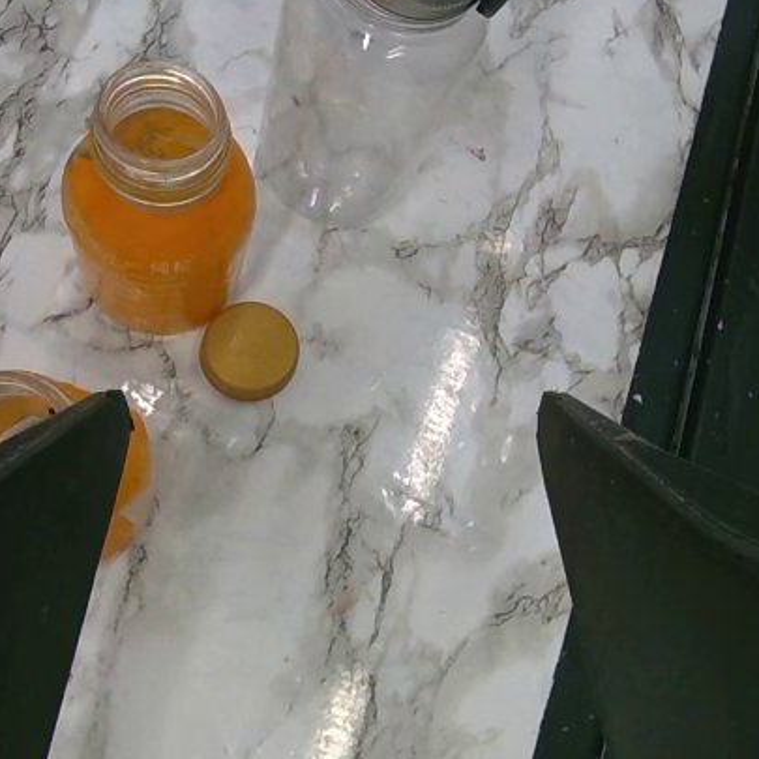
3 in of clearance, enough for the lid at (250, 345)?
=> yep
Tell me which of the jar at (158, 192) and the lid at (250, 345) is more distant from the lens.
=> the lid
